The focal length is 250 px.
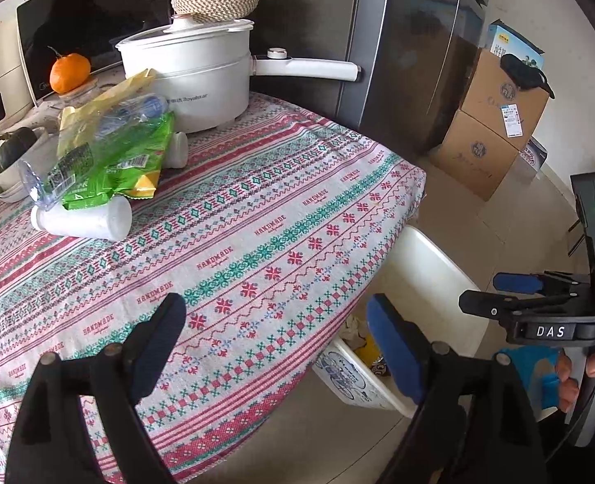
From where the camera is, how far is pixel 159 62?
238 millimetres

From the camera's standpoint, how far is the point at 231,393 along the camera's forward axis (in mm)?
171

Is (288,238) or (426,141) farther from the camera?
(426,141)

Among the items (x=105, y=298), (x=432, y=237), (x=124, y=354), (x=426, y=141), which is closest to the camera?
(x=124, y=354)

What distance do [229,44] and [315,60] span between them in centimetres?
17.8

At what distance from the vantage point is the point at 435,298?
38.4cm

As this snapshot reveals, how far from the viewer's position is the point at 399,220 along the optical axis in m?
0.294

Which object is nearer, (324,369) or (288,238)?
(288,238)

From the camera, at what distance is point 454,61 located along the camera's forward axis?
1.928 ft

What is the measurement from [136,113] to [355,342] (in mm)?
548

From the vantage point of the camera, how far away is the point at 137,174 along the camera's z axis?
20.5 cm

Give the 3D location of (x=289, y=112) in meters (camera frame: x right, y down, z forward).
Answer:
(-0.011, -0.239, 0.426)

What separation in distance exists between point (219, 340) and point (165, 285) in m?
0.077

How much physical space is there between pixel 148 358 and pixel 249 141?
36.0 cm

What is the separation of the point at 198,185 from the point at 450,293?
413 mm

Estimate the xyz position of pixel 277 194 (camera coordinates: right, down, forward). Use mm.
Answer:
(-25, -58, 305)

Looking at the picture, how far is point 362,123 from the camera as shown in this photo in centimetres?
50.1

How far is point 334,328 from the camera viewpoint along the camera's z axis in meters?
0.219

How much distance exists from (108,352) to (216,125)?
0.384 meters

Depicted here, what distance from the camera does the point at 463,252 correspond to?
717 mm

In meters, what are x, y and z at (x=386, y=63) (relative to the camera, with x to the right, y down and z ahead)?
(0.194, -0.360, 0.402)

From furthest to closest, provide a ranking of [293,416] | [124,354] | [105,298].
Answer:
[293,416]
[105,298]
[124,354]

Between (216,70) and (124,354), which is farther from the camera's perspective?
(216,70)
